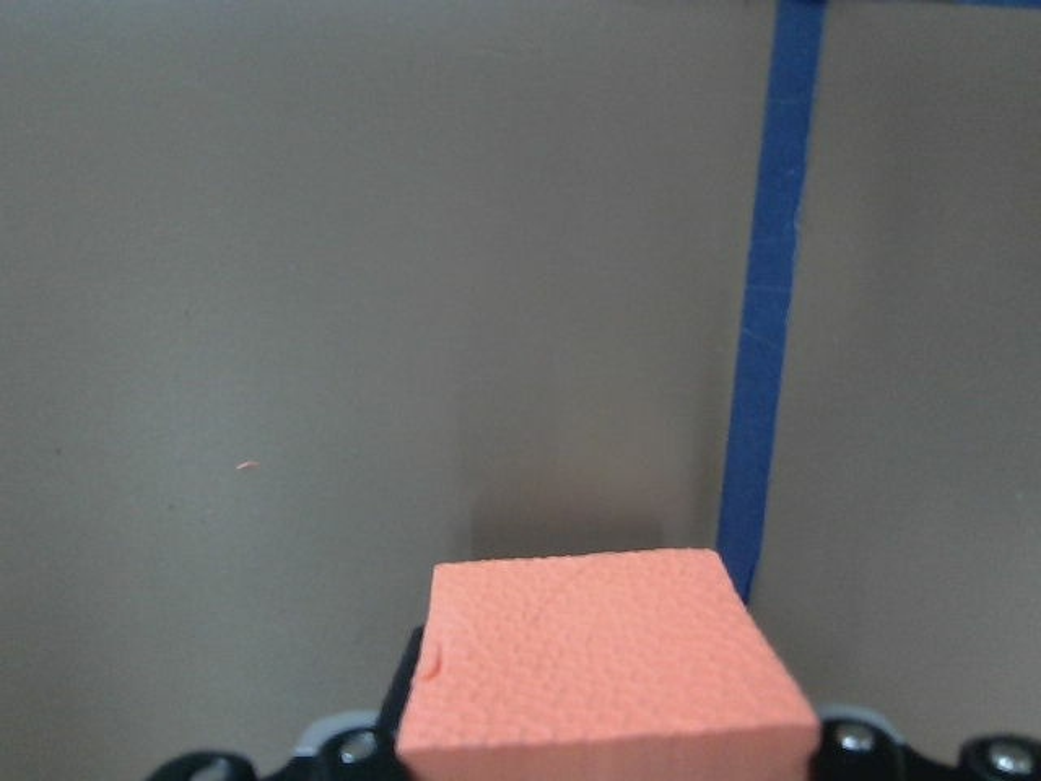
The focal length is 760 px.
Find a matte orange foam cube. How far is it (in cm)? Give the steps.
Location: (602, 666)
Edge pixels: (418, 665), (781, 665)
Apparent span = 781 − 418 = 363 px
Real span ≈ 5.6 cm
Depth = focal length × real span / apparent span = 760 × 5.6 / 363 = 11.7 cm
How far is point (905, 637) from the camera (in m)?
0.169
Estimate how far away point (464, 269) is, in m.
0.164
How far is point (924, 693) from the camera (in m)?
0.170
